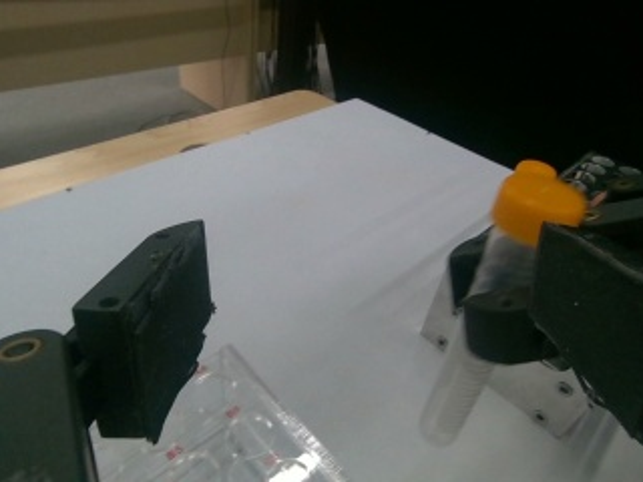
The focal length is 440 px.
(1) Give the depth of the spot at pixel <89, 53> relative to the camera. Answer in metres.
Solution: 1.394 m.
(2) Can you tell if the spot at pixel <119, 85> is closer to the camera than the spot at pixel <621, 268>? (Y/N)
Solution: N.
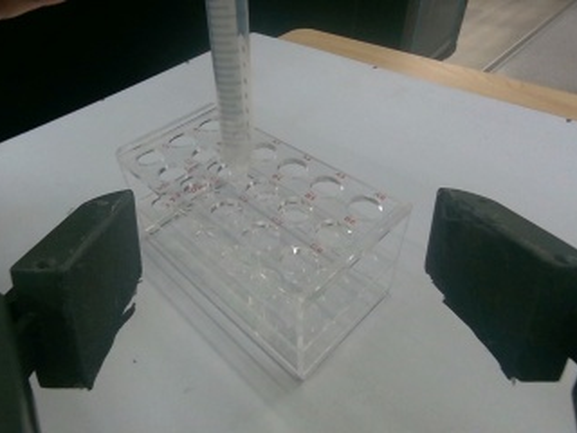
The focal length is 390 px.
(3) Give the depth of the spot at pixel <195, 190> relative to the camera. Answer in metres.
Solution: 0.210 m.
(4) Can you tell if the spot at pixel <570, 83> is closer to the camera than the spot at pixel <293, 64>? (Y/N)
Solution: N.
